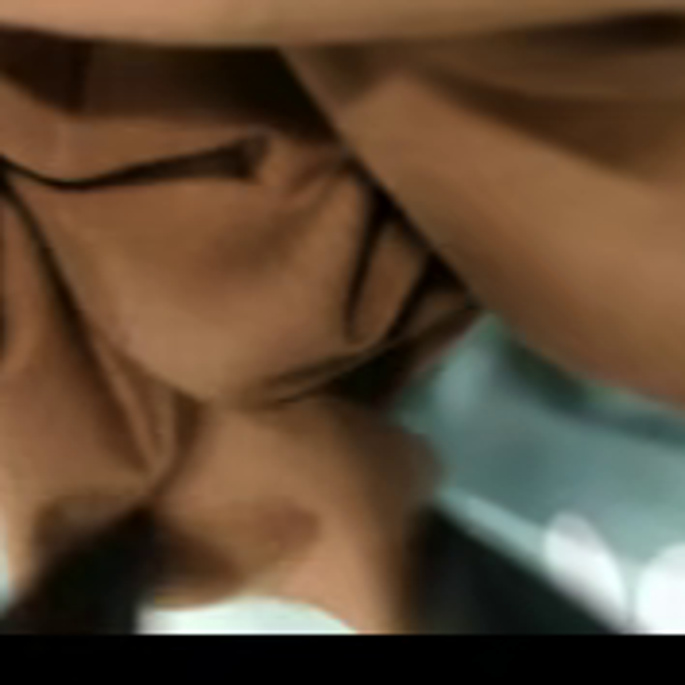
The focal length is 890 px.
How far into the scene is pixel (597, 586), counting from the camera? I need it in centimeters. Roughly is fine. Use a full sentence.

The camera's distance to pixel (597, 586) comes out to 16 centimeters.

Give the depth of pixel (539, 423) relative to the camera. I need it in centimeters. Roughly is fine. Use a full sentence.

Pixel (539, 423) is at a depth of 15 centimeters.

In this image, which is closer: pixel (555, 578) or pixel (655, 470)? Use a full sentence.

Of pixel (655, 470) and pixel (555, 578), the one nearer the lens is pixel (655, 470).

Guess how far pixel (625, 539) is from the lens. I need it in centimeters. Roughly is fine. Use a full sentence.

The camera's distance to pixel (625, 539) comes out to 15 centimeters.

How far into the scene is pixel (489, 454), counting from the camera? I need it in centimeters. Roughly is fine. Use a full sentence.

The picture puts pixel (489, 454) at a depth of 16 centimeters.

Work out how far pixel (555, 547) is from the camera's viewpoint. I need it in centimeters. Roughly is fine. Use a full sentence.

From where the picture was taken, pixel (555, 547) is about 16 centimeters away.

